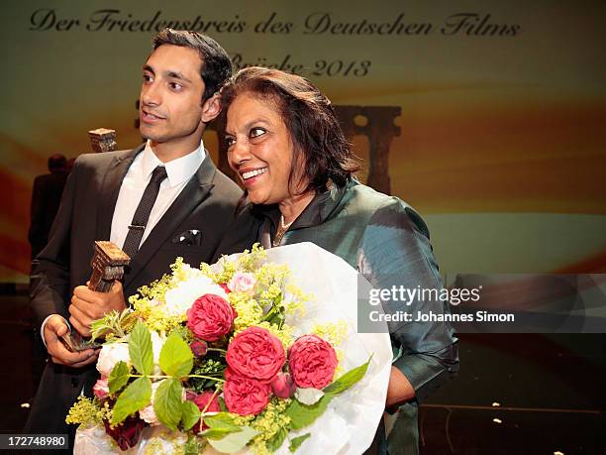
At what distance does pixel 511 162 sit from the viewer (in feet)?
24.7

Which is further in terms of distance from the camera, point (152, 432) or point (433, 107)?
point (433, 107)

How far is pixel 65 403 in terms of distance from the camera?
6.86 feet

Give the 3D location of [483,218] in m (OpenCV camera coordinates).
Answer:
(1.80, -0.09, 7.47)

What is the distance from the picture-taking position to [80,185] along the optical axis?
7.16 feet

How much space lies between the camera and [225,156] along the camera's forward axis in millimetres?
5141

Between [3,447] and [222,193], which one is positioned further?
[3,447]

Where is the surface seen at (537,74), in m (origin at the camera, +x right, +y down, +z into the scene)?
(2.35, -1.53, 7.51)

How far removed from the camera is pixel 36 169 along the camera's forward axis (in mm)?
7594

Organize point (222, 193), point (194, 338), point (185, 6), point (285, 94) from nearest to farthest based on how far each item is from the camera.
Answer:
point (194, 338), point (285, 94), point (222, 193), point (185, 6)

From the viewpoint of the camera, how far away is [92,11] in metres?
7.34

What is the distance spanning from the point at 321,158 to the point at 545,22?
6354 mm

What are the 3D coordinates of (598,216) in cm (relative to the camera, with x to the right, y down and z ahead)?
(303, -11, 768)

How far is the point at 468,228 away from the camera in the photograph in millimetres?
7473

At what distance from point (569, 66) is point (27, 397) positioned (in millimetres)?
5933

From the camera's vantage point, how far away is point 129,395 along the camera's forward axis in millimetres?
1305

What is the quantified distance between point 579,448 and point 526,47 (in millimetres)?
4615

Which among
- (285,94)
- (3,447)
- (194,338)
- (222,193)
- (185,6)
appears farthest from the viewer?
(185,6)

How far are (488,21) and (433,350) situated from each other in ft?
20.7

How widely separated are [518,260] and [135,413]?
6.54 metres

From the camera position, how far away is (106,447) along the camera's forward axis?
1604 mm

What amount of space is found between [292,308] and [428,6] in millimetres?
6502

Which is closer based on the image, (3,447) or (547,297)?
(3,447)
